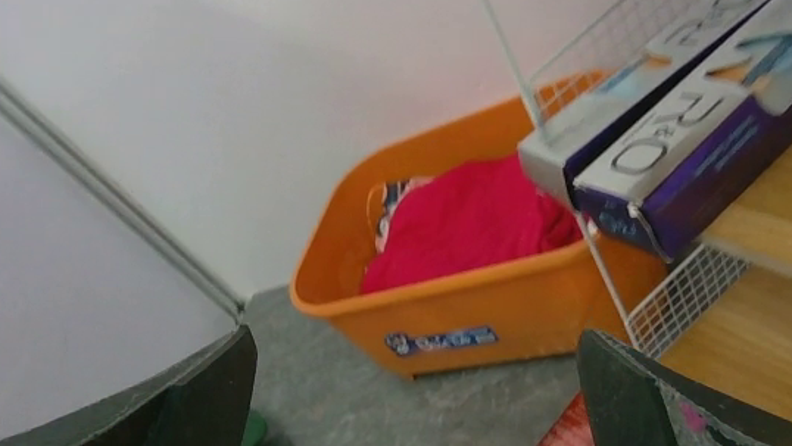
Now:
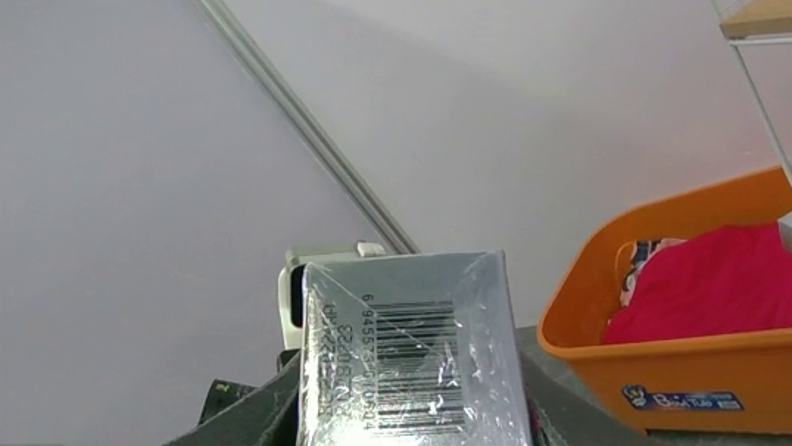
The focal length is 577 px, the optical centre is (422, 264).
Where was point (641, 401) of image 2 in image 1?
[404, 348]
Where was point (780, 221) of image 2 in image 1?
[520, 146]
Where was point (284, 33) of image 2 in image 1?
out of view
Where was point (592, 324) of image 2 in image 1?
[350, 274]
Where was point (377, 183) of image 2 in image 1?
[82, 135]
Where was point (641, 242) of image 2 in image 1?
[390, 184]
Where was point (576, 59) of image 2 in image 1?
out of view
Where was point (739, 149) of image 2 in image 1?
[474, 83]
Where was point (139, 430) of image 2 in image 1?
out of view
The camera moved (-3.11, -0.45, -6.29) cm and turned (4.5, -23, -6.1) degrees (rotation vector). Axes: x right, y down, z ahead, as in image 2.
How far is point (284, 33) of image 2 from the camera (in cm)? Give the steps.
Same point in image 1: out of view, so can't triangulate
Estimated depth ≈ 91.4 cm
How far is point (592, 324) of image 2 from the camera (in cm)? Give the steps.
Same point in image 1: (350, 274)
Lens distortion: small
With the camera's turn undone = (350, 274) rotated by (-4.5, 23, 6.1) degrees = (583, 326)
Shift in x = 583 − 592 = -9 px, too small to triangulate
Estimated depth ≈ 76.4 cm
